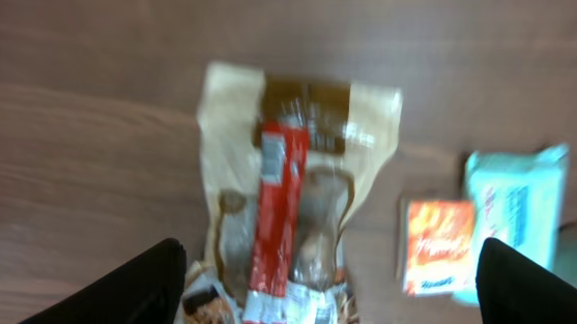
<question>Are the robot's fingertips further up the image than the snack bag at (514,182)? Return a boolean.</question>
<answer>false</answer>
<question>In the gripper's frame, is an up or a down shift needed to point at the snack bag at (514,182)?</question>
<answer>down</answer>
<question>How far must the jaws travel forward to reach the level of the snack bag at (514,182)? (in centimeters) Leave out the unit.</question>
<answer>15.0</answer>
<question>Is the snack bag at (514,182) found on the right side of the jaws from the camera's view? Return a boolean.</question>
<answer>true</answer>
